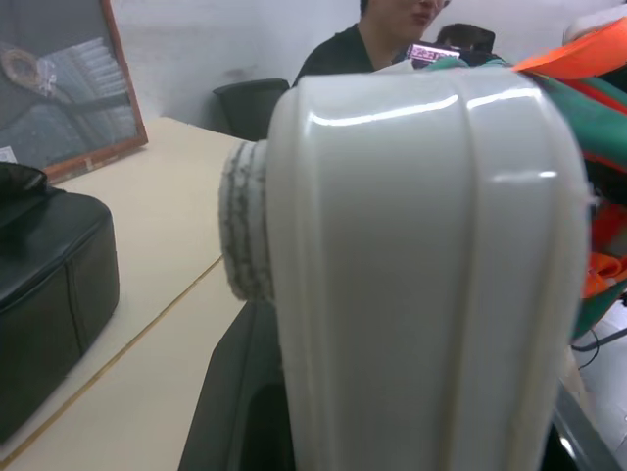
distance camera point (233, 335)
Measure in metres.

0.069 metres

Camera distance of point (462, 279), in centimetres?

5.5 centimetres

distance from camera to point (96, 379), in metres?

0.304 metres

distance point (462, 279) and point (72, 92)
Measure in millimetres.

629 millimetres

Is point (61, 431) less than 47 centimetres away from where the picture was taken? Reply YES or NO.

YES

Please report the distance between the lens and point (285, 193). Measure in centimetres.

5.4 centimetres

